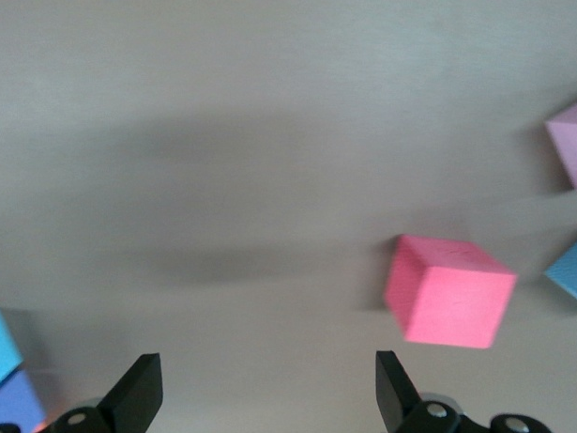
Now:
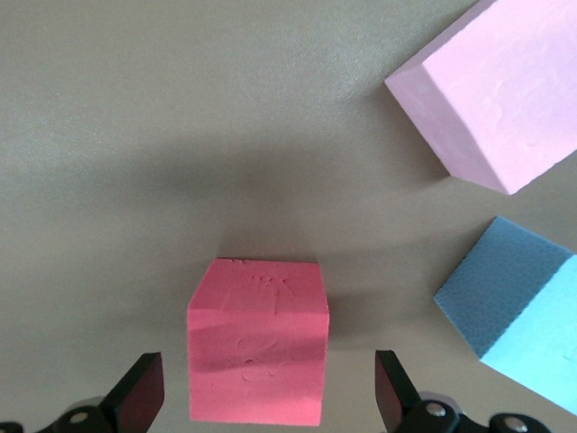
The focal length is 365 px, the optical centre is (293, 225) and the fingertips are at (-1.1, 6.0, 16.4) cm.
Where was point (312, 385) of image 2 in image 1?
[491, 320]
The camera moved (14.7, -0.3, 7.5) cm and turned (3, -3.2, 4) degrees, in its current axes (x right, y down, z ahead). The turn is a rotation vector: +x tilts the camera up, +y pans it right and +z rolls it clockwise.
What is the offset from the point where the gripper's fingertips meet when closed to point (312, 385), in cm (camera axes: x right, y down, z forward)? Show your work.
Same point in image 1: (491, 320)
Lens distortion: small
With the camera's turn undone = (491, 320) rotated by (-3, 3.2, -4) degrees = (529, 329)
Disparity in x = 529 - 312 = 217 px
Pixels from centre = 529 - 293 = 236 px
Depth = (focal length * move right - pixels from centre * move ahead) / disparity = (365 * 14.7 - 236 * 7.5) / 217 = (5365.5 - 1770) / 217 = 3595.5 / 217 = 16.6 cm
Right of the camera = (x - centre x) * depth / focal length = (312 - 293) * 16.6 / 365 = 0.9 cm
Down from the camera = (y - centre y) * depth / focal length = (385 - 225) * 16.6 / 365 = 7.3 cm
Offset = (right, down, depth) - fingertips = (0.9, 7.3, 16.6) - (-1.1, 6.0, 16.4) = (2.0, 1.3, 0.2) cm
Between the fingers? maybe
